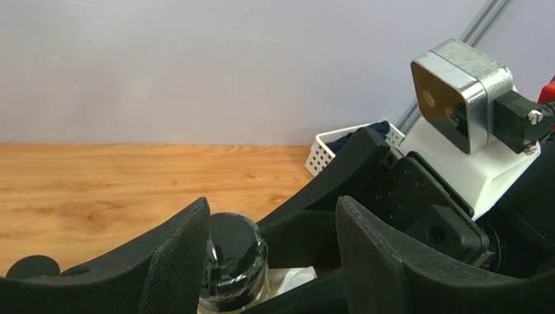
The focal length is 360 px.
The estimated depth of pixel <539, 246> from the camera is 7.7 in.
As for pixel <200, 107> and pixel <303, 192>, the farther away is pixel <200, 107>.
Pixel <539, 246> and pixel <119, 4> sit about 19.8 in from each other.
Pixel <292, 231> is at a depth of 8.0 in.
As for pixel <119, 4> and pixel <184, 171>, the farther away is pixel <184, 171>.
Pixel <92, 111> is at a depth of 21.7 in.
